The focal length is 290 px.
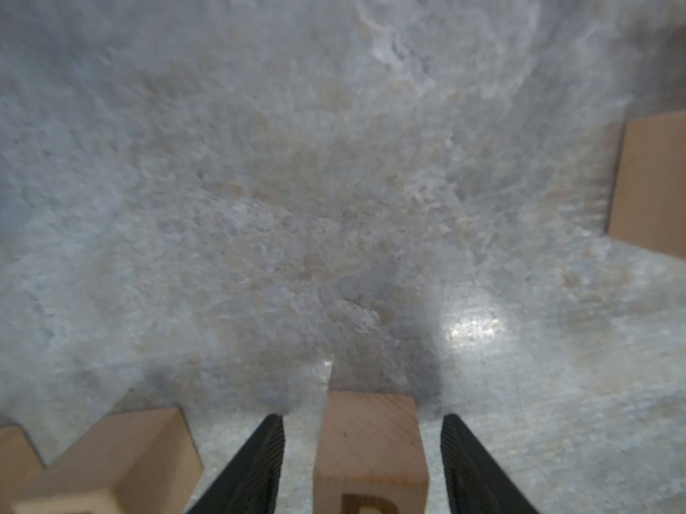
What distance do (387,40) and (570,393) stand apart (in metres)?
0.12

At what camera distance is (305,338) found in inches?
3.77

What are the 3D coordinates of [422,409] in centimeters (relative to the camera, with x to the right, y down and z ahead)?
(2.8, 5.0, 9.9)

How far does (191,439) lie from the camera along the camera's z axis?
110 millimetres

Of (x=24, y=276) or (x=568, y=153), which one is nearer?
(x=568, y=153)

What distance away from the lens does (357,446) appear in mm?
79

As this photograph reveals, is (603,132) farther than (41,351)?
No

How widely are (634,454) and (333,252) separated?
5.17 inches

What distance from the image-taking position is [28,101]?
0.08 meters

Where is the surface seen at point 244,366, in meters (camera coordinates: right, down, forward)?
(-0.033, 0.035, 0.100)

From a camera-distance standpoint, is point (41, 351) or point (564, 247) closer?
point (564, 247)

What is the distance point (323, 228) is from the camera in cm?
8.6

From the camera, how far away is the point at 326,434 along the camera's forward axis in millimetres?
83

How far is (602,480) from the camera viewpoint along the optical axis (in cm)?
10.1

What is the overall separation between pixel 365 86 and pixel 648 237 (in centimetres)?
8.0

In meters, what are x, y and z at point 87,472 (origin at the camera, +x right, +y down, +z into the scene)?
(-0.071, 0.056, 0.084)

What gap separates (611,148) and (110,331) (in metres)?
0.16

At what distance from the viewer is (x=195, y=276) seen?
0.09 meters

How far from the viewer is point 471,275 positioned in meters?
0.09

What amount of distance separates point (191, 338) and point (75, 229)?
45mm

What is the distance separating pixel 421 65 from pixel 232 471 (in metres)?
0.10
